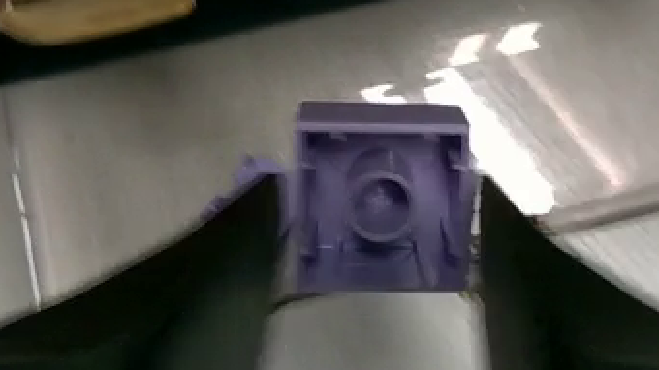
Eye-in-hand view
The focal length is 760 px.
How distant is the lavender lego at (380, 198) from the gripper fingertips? Roughly 14 millimetres
